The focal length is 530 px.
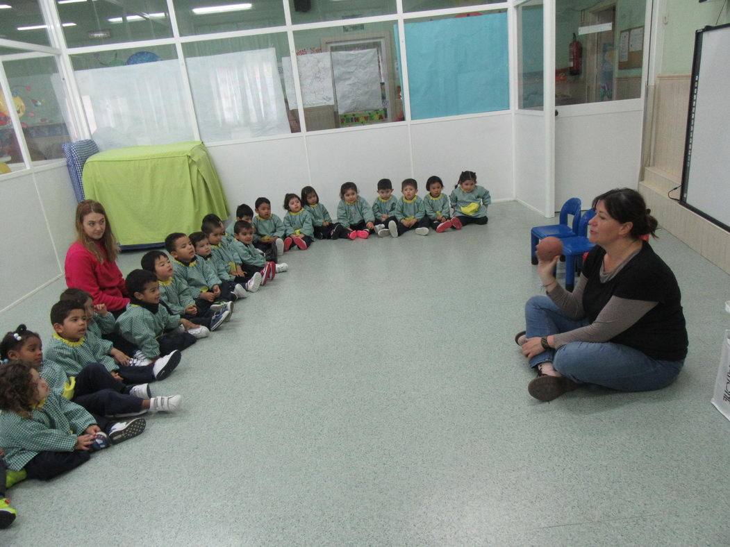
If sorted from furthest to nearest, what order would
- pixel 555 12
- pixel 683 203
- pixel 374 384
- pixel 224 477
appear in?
pixel 555 12 → pixel 683 203 → pixel 374 384 → pixel 224 477

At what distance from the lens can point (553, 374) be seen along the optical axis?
2.16 metres

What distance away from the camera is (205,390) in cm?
255

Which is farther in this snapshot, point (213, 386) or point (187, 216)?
point (187, 216)

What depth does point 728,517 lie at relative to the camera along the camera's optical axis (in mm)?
1524

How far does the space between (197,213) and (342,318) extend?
8.20ft

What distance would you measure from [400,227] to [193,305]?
7.55 ft

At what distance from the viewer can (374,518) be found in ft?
5.46

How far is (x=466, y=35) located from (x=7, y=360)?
15.9 feet

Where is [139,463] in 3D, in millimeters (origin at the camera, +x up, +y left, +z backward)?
(-739, 879, -2066)

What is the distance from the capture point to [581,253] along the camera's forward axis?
322 centimetres

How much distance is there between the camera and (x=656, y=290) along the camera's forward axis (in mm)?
1919

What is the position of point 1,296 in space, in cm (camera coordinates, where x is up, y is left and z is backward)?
(-17, 267, -389)

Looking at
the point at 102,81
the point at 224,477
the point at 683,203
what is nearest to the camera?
the point at 224,477

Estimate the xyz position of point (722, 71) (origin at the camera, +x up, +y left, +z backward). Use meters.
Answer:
(1.18, -2.09, -3.10)

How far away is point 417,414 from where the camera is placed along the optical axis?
2170 millimetres

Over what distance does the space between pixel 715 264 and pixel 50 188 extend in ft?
17.1

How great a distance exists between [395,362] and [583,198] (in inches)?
131

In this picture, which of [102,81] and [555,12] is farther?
[102,81]

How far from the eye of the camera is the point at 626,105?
4.71m

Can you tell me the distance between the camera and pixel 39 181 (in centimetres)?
452

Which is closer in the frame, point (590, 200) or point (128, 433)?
point (128, 433)

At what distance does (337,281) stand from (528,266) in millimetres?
1370
